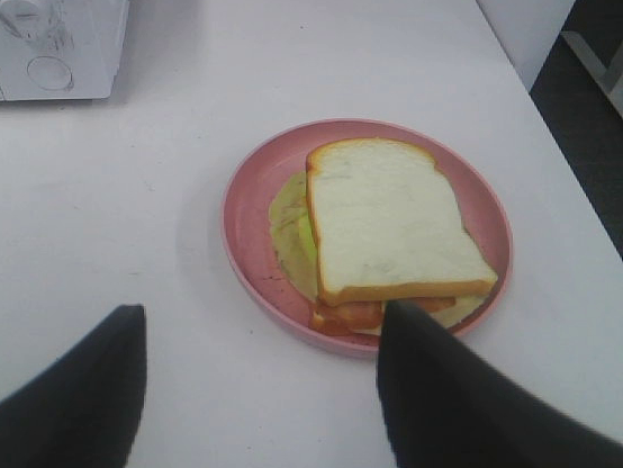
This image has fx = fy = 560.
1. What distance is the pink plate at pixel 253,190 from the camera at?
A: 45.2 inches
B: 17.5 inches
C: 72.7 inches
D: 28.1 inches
B
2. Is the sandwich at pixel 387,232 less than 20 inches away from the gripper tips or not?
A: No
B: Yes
B
